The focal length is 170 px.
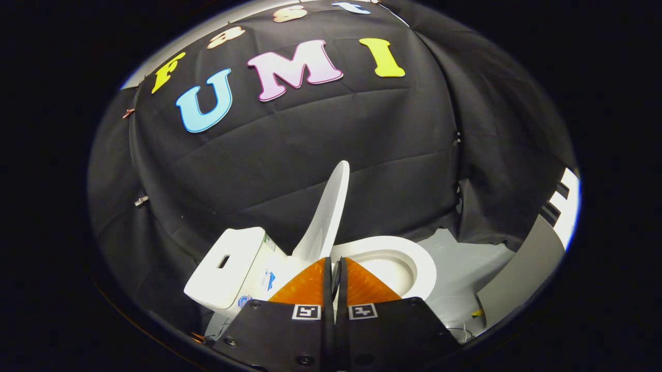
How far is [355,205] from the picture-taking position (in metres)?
0.824

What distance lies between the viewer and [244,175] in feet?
2.230

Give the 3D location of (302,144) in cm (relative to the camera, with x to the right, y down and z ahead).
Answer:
(-13.5, -23.0, 67.4)

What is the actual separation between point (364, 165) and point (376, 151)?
91 mm

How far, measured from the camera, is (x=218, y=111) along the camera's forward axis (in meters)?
0.535

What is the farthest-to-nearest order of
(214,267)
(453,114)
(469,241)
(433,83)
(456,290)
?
(469,241), (453,114), (433,83), (456,290), (214,267)

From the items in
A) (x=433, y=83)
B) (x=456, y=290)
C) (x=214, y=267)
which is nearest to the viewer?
(x=214, y=267)

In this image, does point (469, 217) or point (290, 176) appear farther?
point (469, 217)

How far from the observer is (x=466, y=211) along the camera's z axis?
0.872m

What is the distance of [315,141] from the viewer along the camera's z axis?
2.218ft

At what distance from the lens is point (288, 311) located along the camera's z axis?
6.0cm

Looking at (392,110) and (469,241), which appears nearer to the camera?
(392,110)

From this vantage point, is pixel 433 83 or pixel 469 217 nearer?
pixel 433 83

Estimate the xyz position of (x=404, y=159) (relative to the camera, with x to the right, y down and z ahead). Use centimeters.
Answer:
(33.6, -18.5, 76.5)

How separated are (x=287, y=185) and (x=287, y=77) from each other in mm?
560

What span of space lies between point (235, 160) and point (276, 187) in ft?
0.779

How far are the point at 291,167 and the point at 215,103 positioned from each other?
525mm

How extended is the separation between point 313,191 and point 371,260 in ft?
1.375

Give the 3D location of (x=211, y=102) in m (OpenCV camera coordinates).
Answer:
(-0.565, -0.476, 0.502)

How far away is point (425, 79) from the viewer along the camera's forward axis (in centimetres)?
58.1

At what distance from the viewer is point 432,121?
69.3 cm

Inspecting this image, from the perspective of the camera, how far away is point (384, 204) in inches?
33.61

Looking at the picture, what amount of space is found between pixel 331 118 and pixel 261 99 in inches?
12.48
